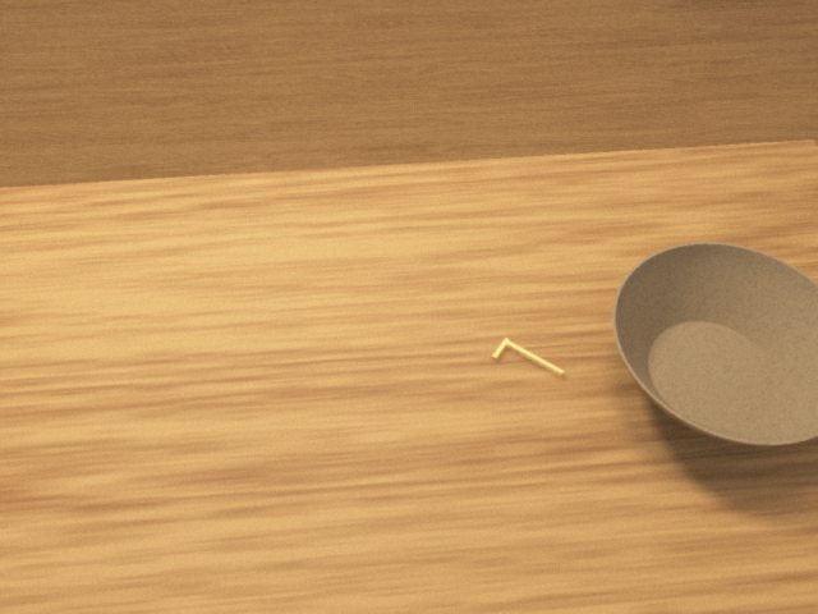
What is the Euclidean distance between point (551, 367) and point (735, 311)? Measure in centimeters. 13.0
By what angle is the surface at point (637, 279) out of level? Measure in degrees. 62
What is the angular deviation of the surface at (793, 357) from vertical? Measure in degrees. 40
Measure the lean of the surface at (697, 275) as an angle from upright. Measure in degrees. 36
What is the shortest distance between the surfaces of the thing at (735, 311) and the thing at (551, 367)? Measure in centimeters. 4.1
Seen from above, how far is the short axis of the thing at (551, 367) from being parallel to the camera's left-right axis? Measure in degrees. 56
